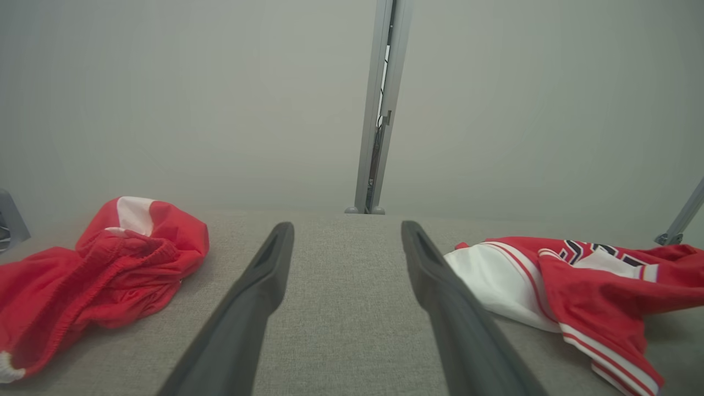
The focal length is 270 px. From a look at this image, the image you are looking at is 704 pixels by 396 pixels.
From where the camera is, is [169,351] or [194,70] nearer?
[169,351]

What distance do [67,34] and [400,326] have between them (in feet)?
2.542

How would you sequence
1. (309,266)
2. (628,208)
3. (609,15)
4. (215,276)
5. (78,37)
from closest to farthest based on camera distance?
1. (215,276)
2. (309,266)
3. (78,37)
4. (609,15)
5. (628,208)

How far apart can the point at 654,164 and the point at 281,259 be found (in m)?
1.091

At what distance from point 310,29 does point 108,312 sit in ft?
1.838

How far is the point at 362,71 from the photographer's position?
1.909 ft

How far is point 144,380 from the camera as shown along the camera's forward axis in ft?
0.581

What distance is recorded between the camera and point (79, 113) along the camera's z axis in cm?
54.7

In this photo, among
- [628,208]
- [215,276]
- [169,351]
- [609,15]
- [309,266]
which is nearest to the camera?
[169,351]

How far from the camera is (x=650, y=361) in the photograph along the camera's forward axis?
0.739 ft

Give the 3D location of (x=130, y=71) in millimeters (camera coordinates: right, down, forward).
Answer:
(-452, -276, 525)

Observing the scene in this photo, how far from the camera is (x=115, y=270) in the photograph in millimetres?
198

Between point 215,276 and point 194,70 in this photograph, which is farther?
point 194,70

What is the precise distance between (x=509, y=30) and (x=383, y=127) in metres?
0.334

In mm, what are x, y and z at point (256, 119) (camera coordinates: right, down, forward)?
(-216, -199, 601)

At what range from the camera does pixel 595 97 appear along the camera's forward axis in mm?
640

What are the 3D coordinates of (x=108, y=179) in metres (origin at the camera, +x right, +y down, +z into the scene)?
(-0.583, -0.069, 0.622)

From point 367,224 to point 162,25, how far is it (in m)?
0.543

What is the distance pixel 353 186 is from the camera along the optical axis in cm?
70.3

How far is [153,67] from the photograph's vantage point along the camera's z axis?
20.78 inches

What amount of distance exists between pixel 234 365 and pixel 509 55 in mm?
751

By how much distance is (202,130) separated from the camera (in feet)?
1.955
